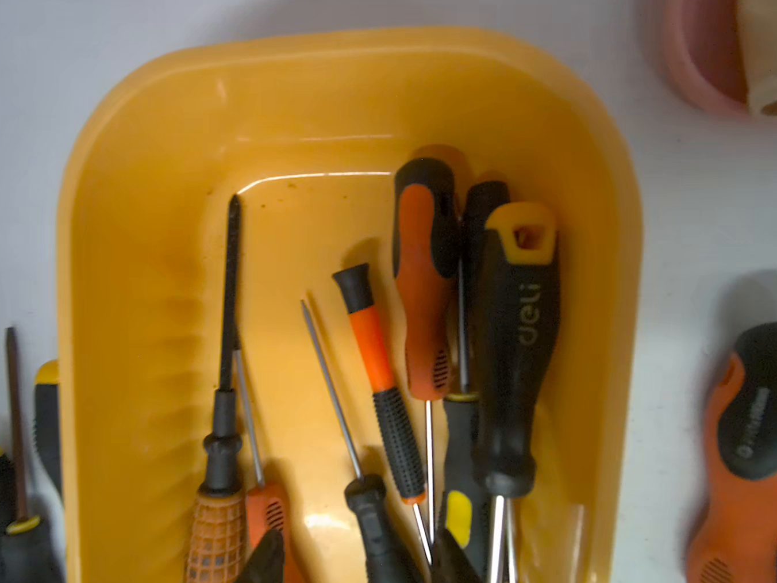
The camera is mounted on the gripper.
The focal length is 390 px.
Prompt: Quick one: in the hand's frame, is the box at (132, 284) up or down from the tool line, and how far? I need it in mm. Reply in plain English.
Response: The gripper's vertical error to the box at (132, 284), expressed in its own frame, is 39 mm up.

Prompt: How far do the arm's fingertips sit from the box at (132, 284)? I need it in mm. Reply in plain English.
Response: The straight-line distance between the gripper tips and the box at (132, 284) is 112 mm.

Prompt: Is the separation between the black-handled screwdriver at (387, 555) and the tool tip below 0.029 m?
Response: no

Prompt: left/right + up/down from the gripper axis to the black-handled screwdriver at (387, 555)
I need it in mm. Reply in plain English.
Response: Aligning the claw with the black-handled screwdriver at (387, 555) in the end effector's frame takes 14 mm to the right and 58 mm down.

